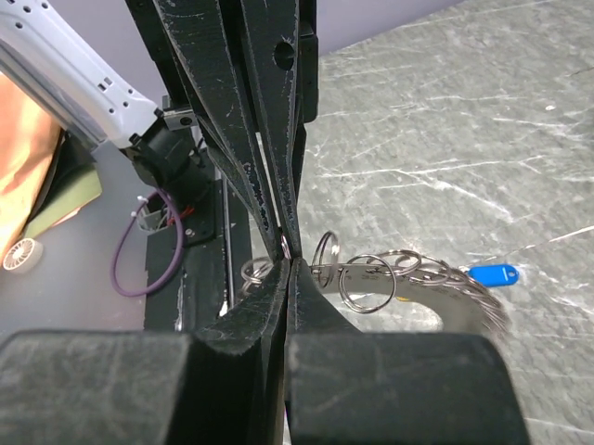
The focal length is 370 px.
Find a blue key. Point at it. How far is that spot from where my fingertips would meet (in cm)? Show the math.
Where the fingertips would meet: at (290, 266), depth ≈ 14.9 cm
Blue key: at (494, 275), depth ≈ 37.3 cm
Ahead = object depth - fingertip depth = 37.3 - 14.9 = 22.4 cm
Right of the fingertips ≈ 20.1 cm
Down from the fingertips ≈ 3.8 cm
Total distance = sqrt(ahead^2 + right^2 + down^2) = sqrt(22.4^2 + 20.1^2 + 3.8^2) = 30.3 cm
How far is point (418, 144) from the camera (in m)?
0.509
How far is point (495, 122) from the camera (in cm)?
48.9
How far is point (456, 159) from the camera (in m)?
0.475
